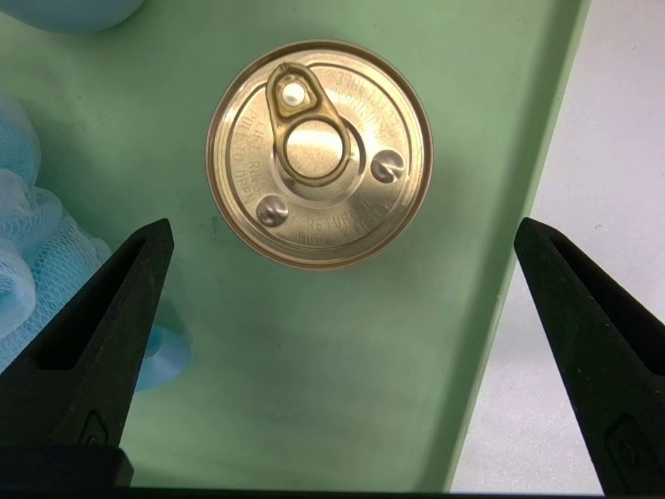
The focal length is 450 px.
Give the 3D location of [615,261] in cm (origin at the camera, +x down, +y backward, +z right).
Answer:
(0.5, -17.4, 10.6)

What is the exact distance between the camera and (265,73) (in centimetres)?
12.9

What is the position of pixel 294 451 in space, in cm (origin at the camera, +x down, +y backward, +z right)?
(8.2, -18.1, -1.6)

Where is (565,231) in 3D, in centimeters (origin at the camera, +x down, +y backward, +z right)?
(-0.7, -17.3, 8.7)

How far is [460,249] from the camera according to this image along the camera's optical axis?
172 mm

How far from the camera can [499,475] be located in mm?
184

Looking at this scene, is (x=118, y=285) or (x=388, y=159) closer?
(x=118, y=285)

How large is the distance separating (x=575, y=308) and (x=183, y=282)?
134 millimetres

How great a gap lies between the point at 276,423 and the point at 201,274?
6.7 centimetres

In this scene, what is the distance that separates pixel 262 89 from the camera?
5.13 inches

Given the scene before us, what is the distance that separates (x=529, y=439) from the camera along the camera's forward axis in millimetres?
182

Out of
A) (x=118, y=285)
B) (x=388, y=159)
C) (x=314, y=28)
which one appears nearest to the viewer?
(x=118, y=285)

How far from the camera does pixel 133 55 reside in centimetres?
16.3

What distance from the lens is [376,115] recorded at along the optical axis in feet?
0.434

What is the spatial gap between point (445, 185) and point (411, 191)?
0.039 metres

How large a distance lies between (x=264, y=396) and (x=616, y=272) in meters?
0.143

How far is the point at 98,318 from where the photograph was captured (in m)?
0.085

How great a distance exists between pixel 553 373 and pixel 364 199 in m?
0.108

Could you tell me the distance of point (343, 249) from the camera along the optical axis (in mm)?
137

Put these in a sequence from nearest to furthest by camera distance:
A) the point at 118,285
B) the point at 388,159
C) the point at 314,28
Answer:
the point at 118,285
the point at 388,159
the point at 314,28

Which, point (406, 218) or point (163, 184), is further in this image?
point (163, 184)

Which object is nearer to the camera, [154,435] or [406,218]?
[406,218]

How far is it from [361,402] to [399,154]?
100mm
